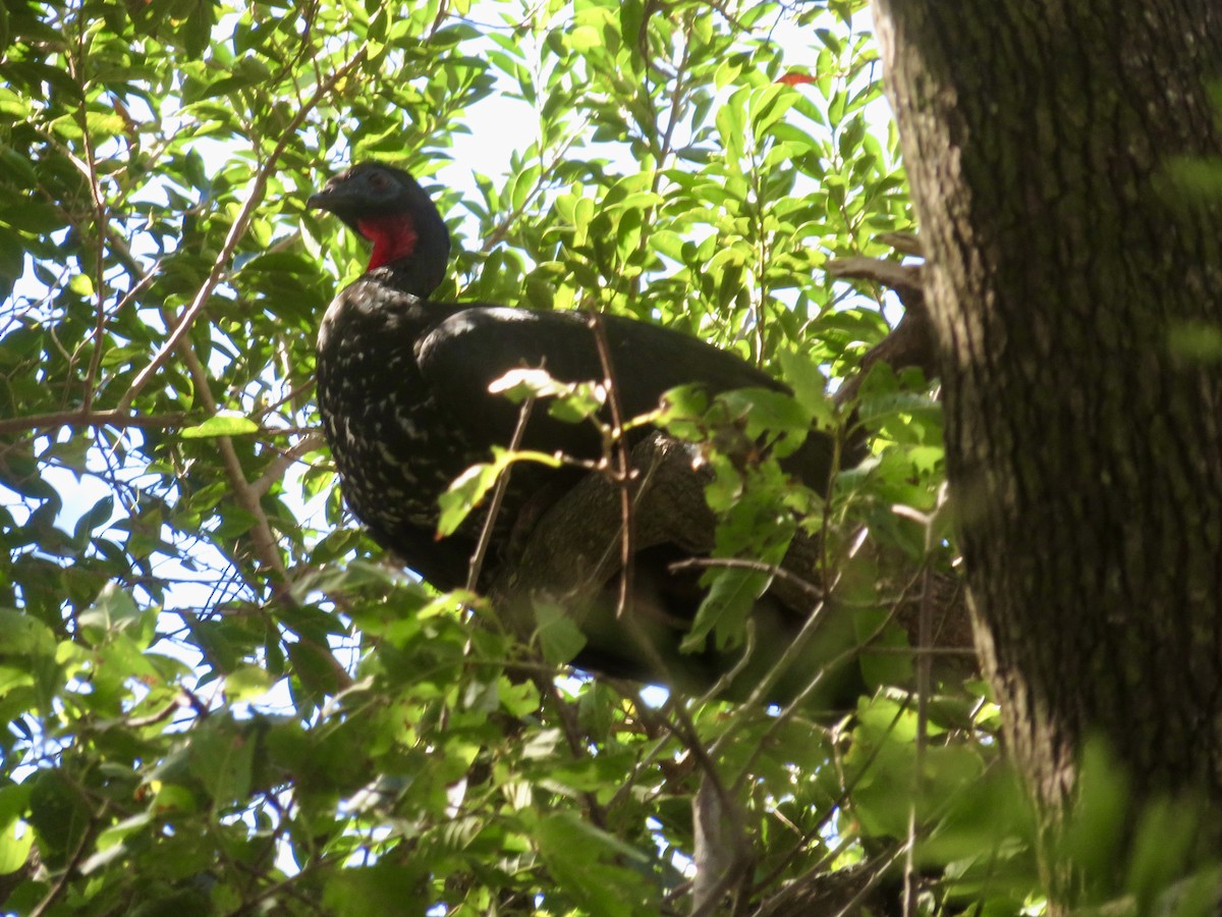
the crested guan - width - 0.27 m
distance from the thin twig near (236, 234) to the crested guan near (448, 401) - 0.28 m
